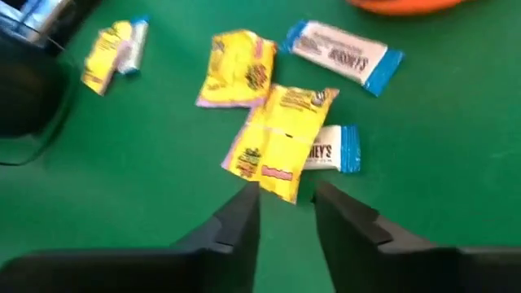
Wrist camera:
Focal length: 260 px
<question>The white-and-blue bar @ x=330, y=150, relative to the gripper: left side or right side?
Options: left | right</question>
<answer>right</answer>
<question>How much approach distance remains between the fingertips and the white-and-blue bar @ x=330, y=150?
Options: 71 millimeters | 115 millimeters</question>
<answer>71 millimeters</answer>
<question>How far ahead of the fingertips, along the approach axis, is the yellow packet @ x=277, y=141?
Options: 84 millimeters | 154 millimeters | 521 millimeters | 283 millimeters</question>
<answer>84 millimeters</answer>
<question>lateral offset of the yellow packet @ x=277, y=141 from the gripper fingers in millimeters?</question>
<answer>left 2 millimeters</answer>
